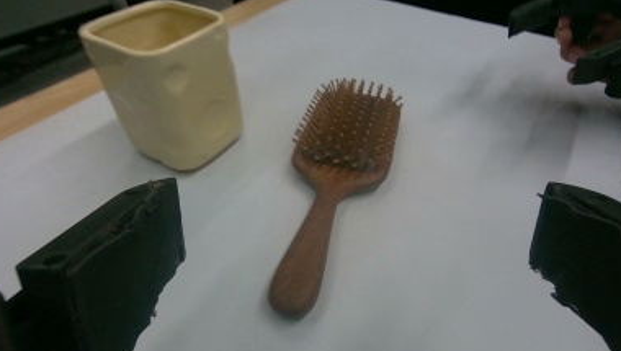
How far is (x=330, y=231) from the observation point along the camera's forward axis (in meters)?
0.250

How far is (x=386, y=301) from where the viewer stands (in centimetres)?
22.5

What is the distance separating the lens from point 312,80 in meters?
0.417

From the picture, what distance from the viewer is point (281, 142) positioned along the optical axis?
0.338 metres

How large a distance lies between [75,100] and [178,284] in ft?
1.018

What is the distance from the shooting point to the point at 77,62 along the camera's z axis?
5.485 feet

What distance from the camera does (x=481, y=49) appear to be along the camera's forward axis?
0.472 metres

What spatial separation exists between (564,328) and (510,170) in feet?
0.462

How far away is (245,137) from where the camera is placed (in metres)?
0.344

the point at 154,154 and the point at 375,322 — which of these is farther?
the point at 154,154

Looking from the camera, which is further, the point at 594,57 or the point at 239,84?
the point at 239,84

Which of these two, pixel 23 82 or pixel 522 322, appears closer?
pixel 522 322

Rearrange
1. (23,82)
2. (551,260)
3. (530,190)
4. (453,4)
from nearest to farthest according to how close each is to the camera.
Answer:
(551,260), (530,190), (453,4), (23,82)

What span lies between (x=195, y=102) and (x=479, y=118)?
0.912 ft

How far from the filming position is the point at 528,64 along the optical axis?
1.452ft

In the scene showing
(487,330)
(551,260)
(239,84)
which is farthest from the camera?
(239,84)

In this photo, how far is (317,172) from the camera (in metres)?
0.285

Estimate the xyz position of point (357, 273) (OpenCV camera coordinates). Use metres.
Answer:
(0.032, 0.067, 0.239)

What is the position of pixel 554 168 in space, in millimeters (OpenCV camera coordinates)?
(219, -6, 308)

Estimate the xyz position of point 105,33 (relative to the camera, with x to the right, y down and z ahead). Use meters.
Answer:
(-0.153, -0.107, 0.271)

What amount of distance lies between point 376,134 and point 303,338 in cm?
17.6

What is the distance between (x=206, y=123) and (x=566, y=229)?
0.262m

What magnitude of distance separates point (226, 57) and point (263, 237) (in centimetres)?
14.2
